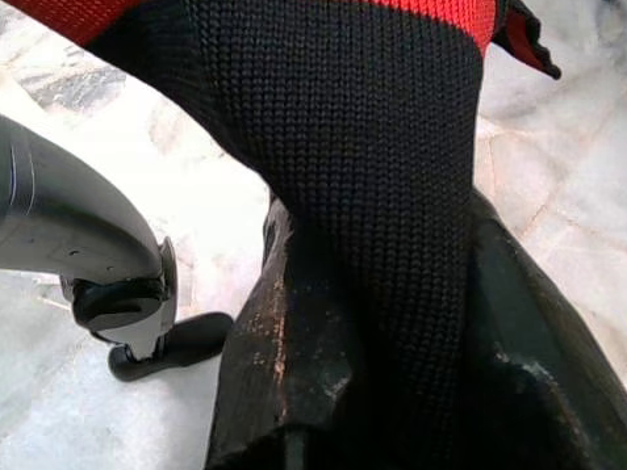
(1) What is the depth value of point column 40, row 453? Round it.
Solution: In camera coordinates, point column 40, row 453 has a depth of 71 cm.
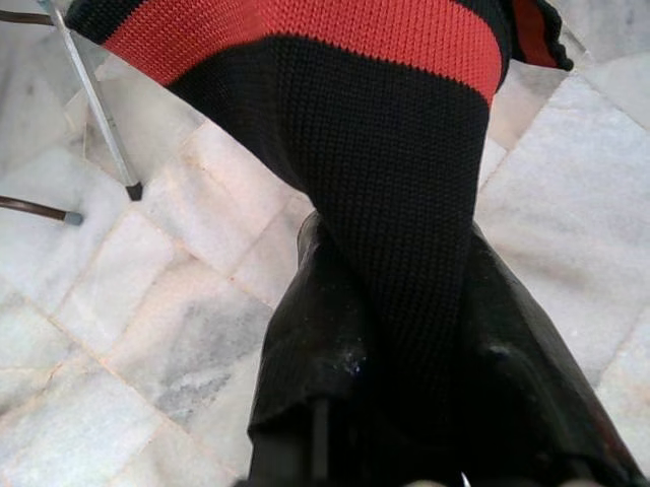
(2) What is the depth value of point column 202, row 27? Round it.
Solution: In camera coordinates, point column 202, row 27 has a depth of 7 cm.
